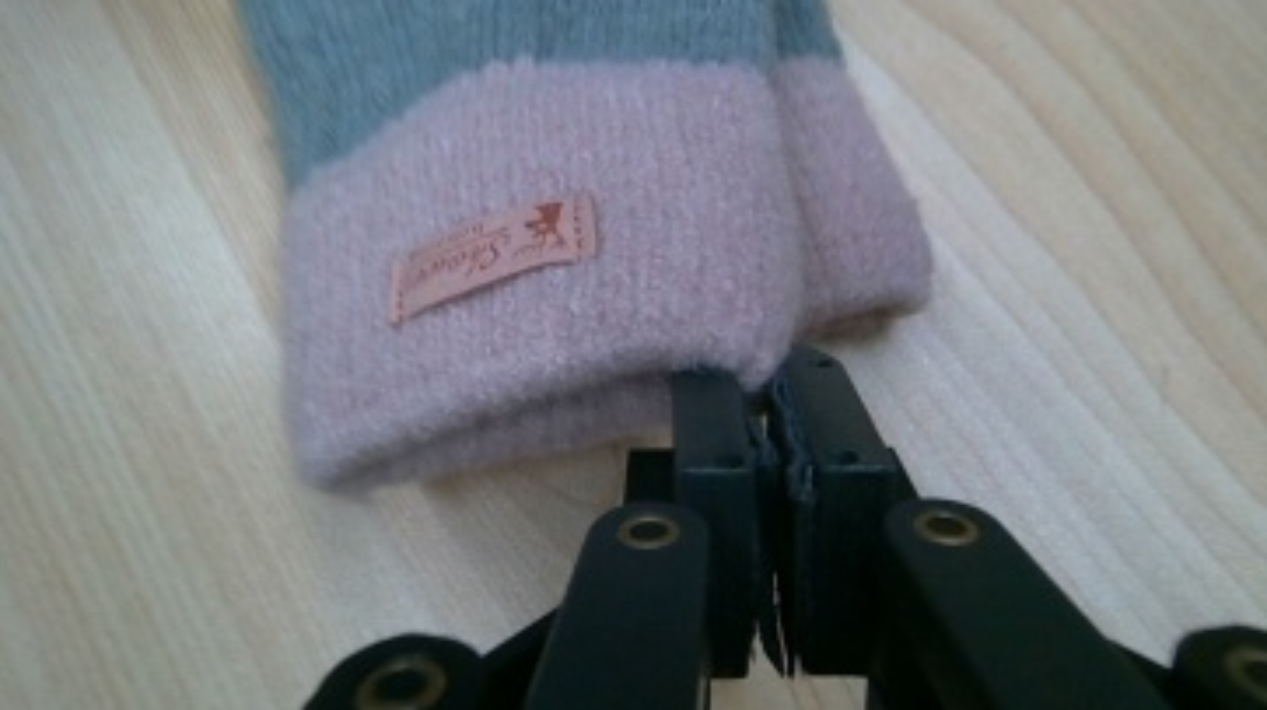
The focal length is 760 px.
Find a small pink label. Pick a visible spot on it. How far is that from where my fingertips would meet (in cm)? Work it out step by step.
Where the fingertips would meet: pixel (748, 397), depth ≈ 11.2 cm
Small pink label: pixel (488, 257), depth ≈ 11.5 cm
Ahead = object depth - fingertip depth = 11.5 - 11.2 = 0.3 cm
Right of the fingertips ≈ -3.9 cm
Down from the fingertips ≈ -2.1 cm
Straight-line distance = sqrt(ahead^2 + right^2 + down^2) = sqrt(0.3^2 + (-3.9)^2 + (-2.1)^2) = 4.4 cm
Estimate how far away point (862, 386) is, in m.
0.144
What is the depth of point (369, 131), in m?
0.130
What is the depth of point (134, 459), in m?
0.132
